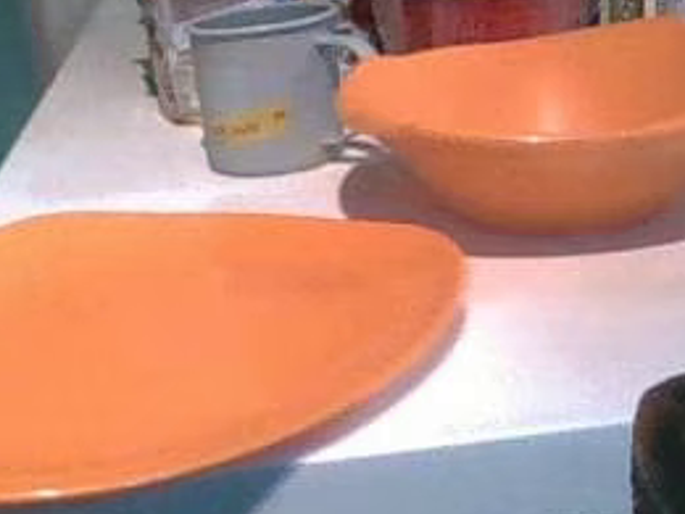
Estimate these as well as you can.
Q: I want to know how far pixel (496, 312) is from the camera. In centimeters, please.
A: 38 cm
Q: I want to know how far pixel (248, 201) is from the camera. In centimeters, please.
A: 54 cm
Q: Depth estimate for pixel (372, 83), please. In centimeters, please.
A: 51 cm
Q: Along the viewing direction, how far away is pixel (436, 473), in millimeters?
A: 305 mm
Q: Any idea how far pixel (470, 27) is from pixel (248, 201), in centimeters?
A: 15 cm
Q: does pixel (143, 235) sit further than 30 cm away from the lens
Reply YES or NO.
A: YES
